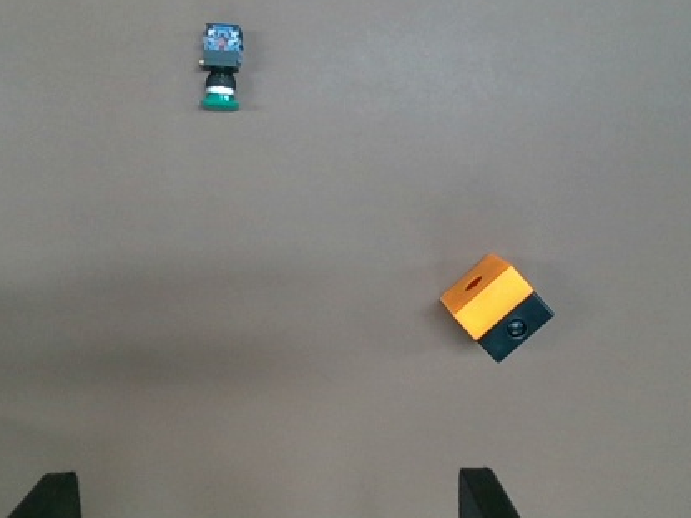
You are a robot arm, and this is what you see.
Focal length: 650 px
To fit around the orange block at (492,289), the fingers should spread 0.072 metres.
